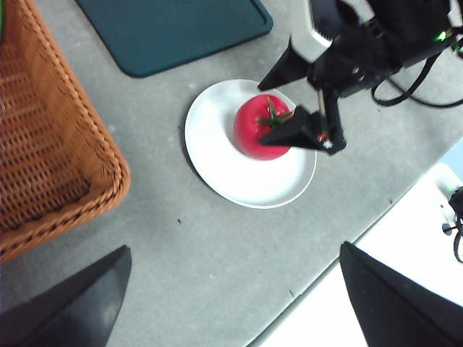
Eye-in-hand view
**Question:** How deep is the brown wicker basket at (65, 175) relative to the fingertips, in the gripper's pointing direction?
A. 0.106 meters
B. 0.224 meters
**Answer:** B

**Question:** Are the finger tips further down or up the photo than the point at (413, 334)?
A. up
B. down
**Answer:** A

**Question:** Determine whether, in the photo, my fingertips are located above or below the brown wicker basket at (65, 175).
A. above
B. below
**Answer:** B

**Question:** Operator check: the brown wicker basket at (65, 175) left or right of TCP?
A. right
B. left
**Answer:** B

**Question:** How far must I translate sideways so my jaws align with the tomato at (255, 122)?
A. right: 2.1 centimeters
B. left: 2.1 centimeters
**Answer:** A

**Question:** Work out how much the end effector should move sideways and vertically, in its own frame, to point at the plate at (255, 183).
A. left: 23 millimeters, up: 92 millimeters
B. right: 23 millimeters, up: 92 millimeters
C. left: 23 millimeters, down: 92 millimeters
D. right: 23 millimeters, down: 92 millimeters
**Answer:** D

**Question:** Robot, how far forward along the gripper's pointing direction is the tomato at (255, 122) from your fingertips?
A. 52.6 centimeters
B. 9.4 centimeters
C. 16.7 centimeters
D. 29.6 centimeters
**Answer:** D

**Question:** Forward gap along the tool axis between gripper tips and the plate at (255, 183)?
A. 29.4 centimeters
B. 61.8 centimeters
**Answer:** A

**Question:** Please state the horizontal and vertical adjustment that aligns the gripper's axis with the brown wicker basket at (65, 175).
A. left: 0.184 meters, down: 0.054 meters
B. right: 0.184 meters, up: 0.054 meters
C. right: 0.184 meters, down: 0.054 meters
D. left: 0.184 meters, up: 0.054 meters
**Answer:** A

